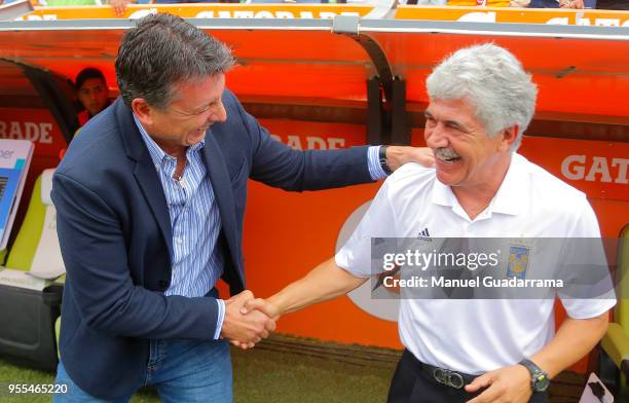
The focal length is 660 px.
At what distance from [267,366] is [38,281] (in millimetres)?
1394

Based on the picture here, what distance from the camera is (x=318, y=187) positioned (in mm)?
2459

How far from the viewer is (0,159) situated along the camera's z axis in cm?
431

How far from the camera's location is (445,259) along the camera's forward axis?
75.2 inches

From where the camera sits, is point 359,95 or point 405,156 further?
point 359,95

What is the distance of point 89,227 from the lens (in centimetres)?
183

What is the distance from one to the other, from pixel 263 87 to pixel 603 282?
2.33 metres

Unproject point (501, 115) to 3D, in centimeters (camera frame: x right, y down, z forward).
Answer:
(47, -21, 165)

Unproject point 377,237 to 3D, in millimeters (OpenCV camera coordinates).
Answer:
(196, 113, 2043)

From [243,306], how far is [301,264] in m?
1.74

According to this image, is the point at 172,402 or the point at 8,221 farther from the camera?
the point at 8,221

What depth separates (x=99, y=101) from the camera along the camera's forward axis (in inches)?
159

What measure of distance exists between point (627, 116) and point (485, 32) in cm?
126

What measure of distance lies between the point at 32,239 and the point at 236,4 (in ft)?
6.80

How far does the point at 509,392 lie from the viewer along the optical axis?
5.58 ft

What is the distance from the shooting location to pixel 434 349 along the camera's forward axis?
6.16 feet

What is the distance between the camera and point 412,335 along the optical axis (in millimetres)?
1950

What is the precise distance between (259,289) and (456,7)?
2058 mm

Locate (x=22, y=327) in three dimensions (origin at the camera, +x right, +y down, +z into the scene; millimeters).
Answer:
(-1617, 696, 3643)

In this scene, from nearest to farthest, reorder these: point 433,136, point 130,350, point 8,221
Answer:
1. point 433,136
2. point 130,350
3. point 8,221

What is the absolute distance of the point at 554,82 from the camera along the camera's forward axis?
9.43 feet

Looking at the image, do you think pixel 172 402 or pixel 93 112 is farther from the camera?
pixel 93 112

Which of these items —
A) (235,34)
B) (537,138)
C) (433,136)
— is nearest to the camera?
(433,136)
